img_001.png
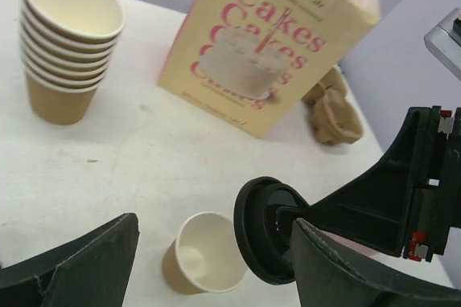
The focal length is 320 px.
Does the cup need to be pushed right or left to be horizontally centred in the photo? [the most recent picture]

right

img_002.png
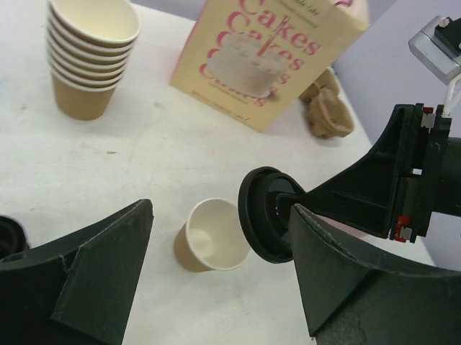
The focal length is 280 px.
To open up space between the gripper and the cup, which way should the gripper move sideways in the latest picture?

right

